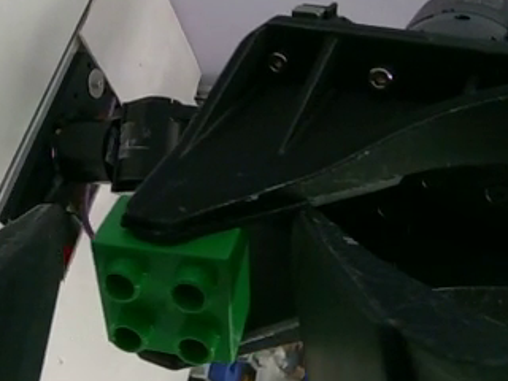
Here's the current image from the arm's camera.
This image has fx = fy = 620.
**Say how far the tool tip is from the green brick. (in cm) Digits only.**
2

